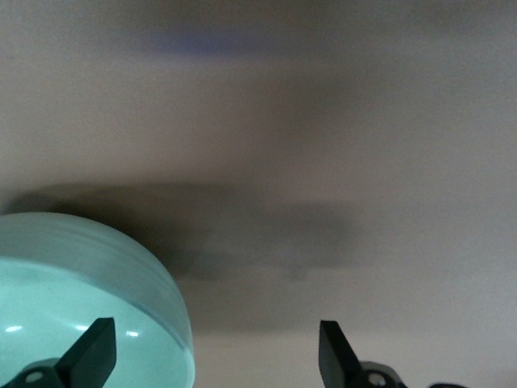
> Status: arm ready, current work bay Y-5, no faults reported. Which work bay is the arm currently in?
Bay Y-5
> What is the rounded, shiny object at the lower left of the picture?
A teal bowl
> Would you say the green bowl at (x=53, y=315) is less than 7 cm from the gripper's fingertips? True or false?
False
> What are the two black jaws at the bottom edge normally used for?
They are used for gripping and holding objects.
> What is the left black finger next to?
The left black finger is next to the pale teal bowl.
